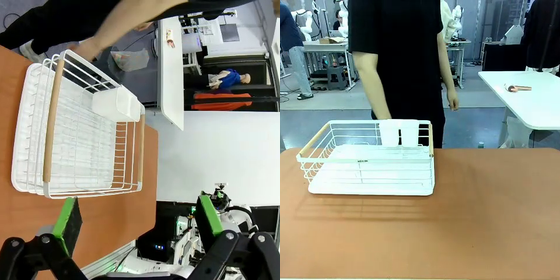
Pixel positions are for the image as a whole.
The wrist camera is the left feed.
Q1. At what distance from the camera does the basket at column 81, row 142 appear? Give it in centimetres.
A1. The camera is 63.3 cm from the basket at column 81, row 142.

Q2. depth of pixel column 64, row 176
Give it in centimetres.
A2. It's 55.8 cm away.

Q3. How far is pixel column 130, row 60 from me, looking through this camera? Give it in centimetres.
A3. Roughly 162.9 cm from the viewpoint.

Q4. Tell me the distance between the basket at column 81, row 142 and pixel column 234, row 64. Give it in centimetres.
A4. The distance is about 530.2 cm.

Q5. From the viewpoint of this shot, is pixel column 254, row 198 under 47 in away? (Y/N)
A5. N

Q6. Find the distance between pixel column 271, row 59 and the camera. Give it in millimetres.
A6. Looks like 4386 mm.

